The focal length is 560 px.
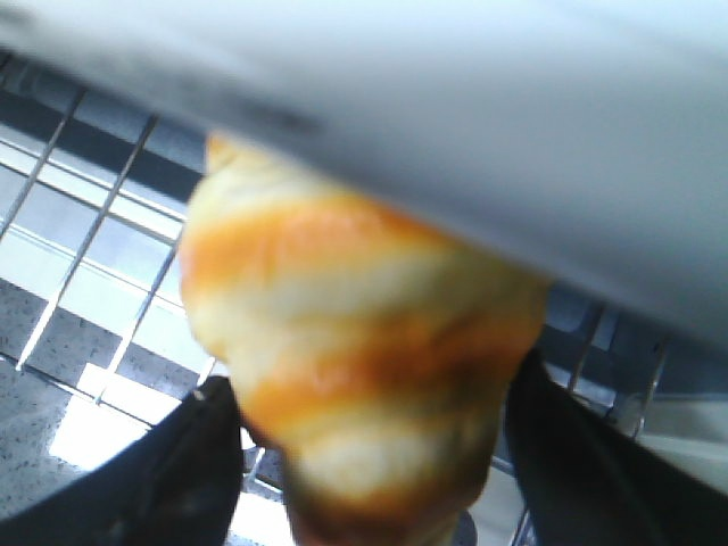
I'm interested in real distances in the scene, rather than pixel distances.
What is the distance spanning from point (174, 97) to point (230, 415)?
0.191ft

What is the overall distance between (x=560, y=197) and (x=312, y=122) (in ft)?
0.128

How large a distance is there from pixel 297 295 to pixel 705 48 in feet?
0.227

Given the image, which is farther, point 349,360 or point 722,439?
point 722,439

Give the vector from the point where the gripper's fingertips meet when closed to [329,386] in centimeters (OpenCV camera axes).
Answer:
(-0.8, -1.2, -2.8)

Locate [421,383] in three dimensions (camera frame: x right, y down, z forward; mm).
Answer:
(10, 20, 90)

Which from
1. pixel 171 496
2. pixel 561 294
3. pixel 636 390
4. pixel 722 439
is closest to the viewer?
pixel 171 496

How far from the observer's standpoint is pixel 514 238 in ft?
0.295

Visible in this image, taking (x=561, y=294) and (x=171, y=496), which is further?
(x=561, y=294)

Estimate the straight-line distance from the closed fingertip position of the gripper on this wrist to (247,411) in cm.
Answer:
2.9

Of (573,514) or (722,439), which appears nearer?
(573,514)

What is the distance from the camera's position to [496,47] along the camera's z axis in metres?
0.077

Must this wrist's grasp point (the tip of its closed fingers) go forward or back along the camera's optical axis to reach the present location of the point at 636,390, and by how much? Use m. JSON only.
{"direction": "forward", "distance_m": 0.058}

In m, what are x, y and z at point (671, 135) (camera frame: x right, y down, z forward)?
(0.045, -0.018, 0.082)

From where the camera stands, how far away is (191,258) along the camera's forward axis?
96 millimetres

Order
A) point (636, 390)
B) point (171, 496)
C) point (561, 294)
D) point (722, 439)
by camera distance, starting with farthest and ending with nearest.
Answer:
point (561, 294), point (636, 390), point (722, 439), point (171, 496)

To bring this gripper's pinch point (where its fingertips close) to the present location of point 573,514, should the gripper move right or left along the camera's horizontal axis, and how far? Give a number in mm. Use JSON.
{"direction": "right", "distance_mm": 29}

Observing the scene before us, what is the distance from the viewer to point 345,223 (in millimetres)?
85

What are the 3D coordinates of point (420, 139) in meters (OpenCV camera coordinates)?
(0.009, -0.018, 0.083)

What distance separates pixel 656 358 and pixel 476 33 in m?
0.130

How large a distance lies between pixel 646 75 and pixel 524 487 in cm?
7.3

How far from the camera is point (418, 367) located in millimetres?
89

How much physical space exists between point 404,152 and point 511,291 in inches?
1.16

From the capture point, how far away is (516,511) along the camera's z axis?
18.2 cm

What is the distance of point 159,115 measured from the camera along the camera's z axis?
0.686 ft

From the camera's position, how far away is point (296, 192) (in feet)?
0.289

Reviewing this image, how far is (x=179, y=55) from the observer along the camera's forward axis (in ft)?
0.288
